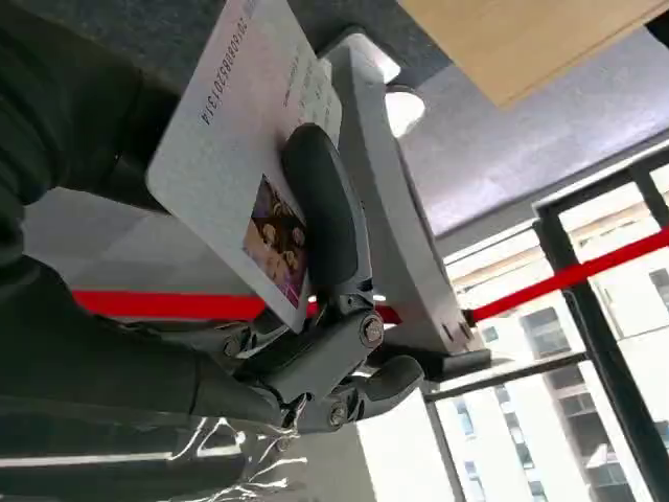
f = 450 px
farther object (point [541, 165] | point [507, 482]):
Point [507, 482]
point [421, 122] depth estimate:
6.3 feet
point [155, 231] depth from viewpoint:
7.2 feet
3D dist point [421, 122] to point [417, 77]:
1.0 feet
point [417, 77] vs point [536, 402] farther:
Point [536, 402]
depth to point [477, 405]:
11.1 feet
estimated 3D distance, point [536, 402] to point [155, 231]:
9.0 feet
